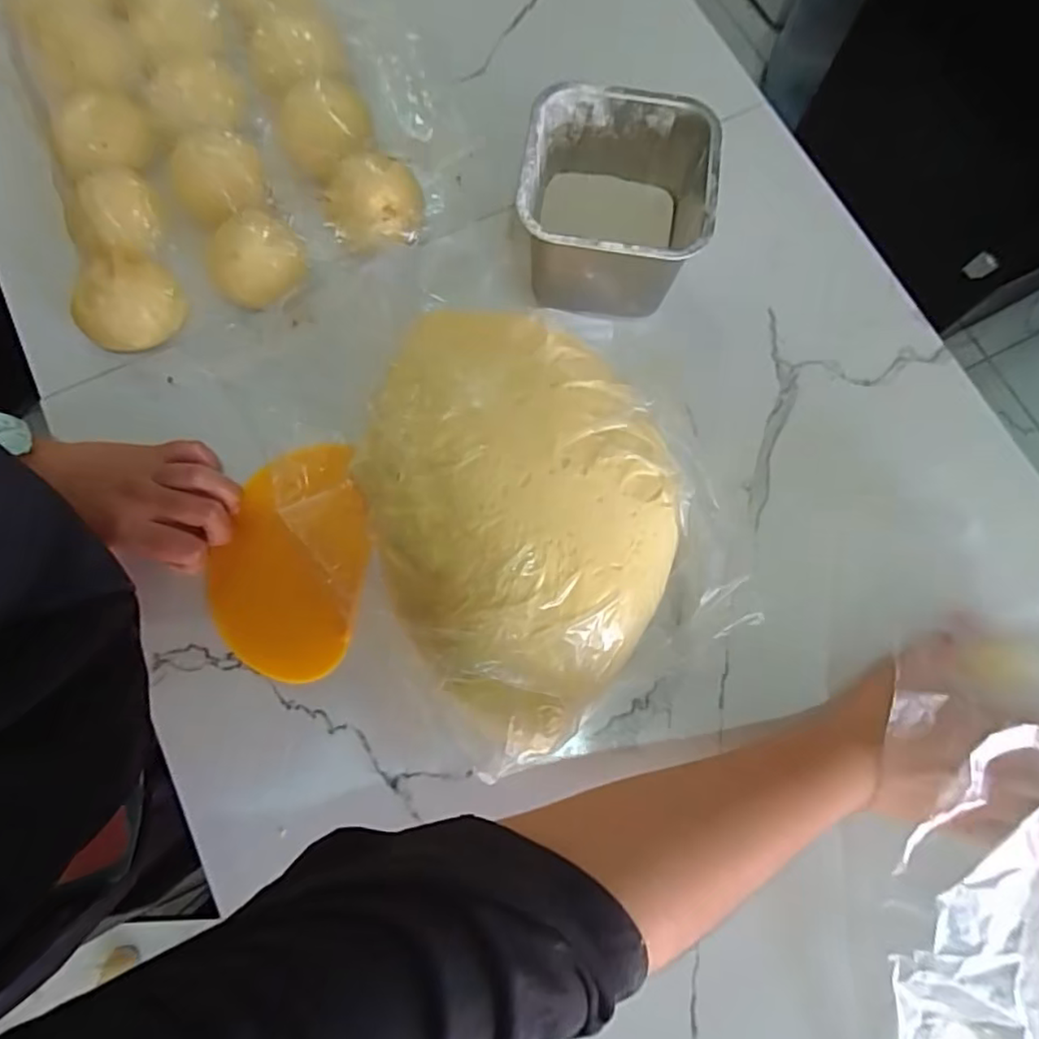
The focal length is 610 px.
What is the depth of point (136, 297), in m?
0.396
